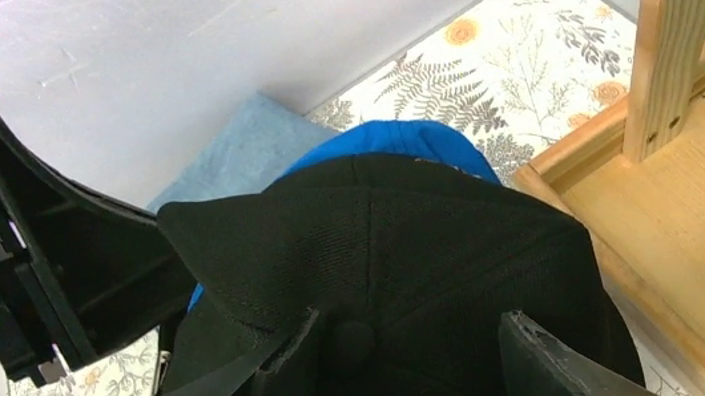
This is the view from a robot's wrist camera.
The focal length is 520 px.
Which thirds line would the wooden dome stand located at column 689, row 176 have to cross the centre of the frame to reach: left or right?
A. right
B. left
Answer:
B. left
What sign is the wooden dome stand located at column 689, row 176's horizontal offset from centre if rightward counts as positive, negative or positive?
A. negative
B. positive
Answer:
B. positive
